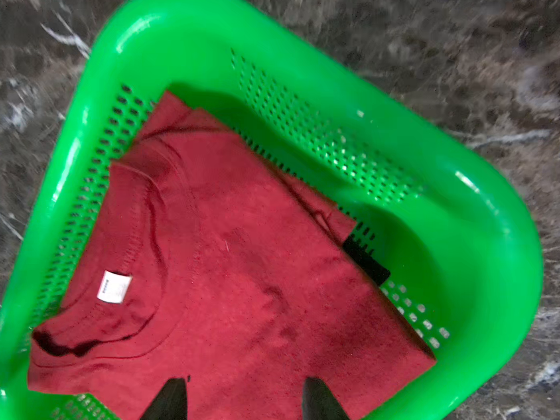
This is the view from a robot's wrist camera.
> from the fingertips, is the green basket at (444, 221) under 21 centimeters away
Yep.
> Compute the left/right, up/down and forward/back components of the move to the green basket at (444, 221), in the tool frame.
Right by 11.2 centimeters; up by 2.7 centimeters; forward by 7.4 centimeters.
